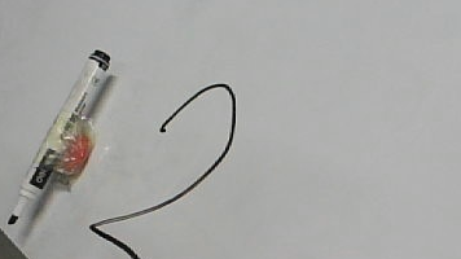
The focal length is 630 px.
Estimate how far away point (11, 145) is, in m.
0.519
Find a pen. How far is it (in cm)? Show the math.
Position in the image: (66, 131)
Edge pixels: (48, 133), (87, 154)
Apparent span = sqrt((87 - 48)^2 + (154 - 133)^2) = 44 px
Actual span ≈ 3.0 cm
Distance from the camera = focal length * actual span / apparent span = 630 * 3.0 / 44 = 43.0 cm
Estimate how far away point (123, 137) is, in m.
0.437
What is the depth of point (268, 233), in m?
0.333
